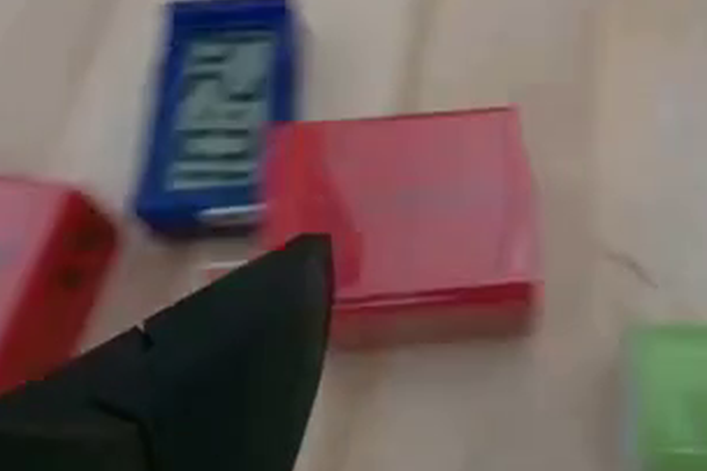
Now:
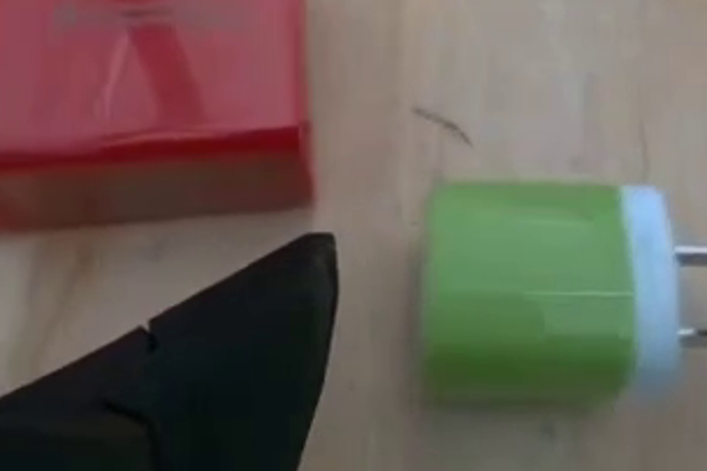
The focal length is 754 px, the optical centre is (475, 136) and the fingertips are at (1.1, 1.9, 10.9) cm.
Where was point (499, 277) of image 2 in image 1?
[692, 399]
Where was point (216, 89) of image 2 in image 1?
[469, 253]
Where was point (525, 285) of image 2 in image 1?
out of view
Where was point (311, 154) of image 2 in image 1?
[539, 300]
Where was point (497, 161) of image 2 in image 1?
[678, 300]
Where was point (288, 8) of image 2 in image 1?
[521, 190]
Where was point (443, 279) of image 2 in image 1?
[649, 400]
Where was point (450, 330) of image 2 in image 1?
[658, 439]
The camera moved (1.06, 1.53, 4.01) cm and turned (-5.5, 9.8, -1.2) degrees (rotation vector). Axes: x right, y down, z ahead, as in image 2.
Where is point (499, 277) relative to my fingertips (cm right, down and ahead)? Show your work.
Match in image 1: (692, 399)
Lens distortion: small
Without the rotation = (692, 399) rotated by (5.5, -9.8, 1.2) degrees = (549, 316)
Shift in x = 549 - 499 = 50 px
Pixels from centre = 549 - 475 = 74 px
Depth = (focal length * move right - pixels from centre * move ahead) / shift = (754 * 1.06 - 74 * 4.01) / 50 = (799.24 - 296.74) / 50 = 502.5 / 50 = 10.1 cm
Right of the camera = (x - centre x) * depth / focal length = (499 - 475) * 10.1 / 754 = 0.3 cm
Down from the camera = (y - centre y) * depth / focal length = (277 - 136) * 10.1 / 754 = 1.9 cm
From the fingertips = (right, down, depth) - fingertips = (0.3, 1.9, 10.1) - (1.1, 1.9, 10.9) = (-0.8, 0.0, -0.8) cm
Would the fingertips close on that exact spot? yes
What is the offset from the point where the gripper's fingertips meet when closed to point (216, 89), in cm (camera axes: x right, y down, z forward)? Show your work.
Match in image 1: (469, 253)
Lens distortion: small
Without the rotation = (469, 253) rotated by (5.5, -9.8, 1.2) degrees = (337, 179)
Shift in x = 337 - 216 = 121 px
Pixels from centre = 337 - 475 = -138 px
Depth = (focal length * move right - pixels from centre * move ahead) / shift = (754 * 1.06 - (-138) * 4.01) / 121 = (799.24 - (-553.38)) / 121 = 1352.62 / 121 = 11.2 cm
Right of the camera = (x - centre x) * depth / focal length = (216 - 475) * 11.2 / 754 = -3.8 cm
Down from the camera = (y - centre y) * depth / focal length = (89 - 136) * 11.2 / 754 = -0.7 cm
From the fingertips = (right, down, depth) - fingertips = (-3.8, -0.7, 11.2) - (1.1, 1.9, 10.9) = (-4.9, -2.6, 0.3) cm
Would the fingertips close on that exact spot? no
